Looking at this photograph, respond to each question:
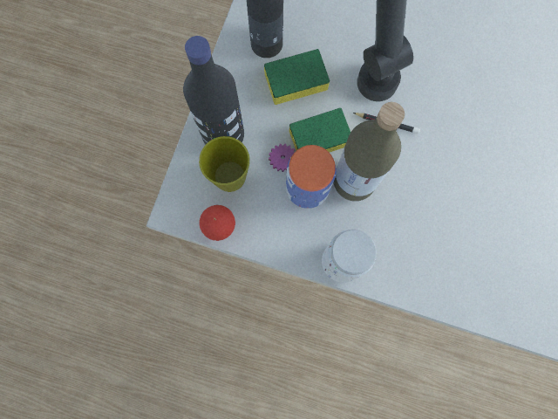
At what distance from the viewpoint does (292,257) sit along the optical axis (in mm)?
872

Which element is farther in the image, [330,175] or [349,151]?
[330,175]

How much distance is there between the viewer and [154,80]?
1937 mm

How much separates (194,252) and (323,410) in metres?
0.688

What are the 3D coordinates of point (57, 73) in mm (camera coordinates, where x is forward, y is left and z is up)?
(1942, 842, 514)

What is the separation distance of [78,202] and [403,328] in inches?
48.24

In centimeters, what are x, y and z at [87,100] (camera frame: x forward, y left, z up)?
(192.0, 71.8, 40.7)

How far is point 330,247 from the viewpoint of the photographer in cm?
75.1

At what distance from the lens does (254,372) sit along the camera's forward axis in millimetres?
1720

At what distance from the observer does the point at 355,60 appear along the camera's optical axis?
3.108 ft

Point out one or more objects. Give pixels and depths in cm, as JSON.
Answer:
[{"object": "cup", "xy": [225, 162], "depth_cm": 90.2}, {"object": "bottle", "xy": [370, 154], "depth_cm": 68.5}]

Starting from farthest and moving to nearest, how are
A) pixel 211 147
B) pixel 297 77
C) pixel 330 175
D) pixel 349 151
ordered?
pixel 297 77 > pixel 211 147 > pixel 330 175 > pixel 349 151

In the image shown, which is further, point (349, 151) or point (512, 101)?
point (512, 101)

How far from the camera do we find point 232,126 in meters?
0.807

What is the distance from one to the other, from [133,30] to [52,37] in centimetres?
31.2

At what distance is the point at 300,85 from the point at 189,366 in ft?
3.812

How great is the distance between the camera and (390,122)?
60.3cm

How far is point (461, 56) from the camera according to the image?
949 millimetres
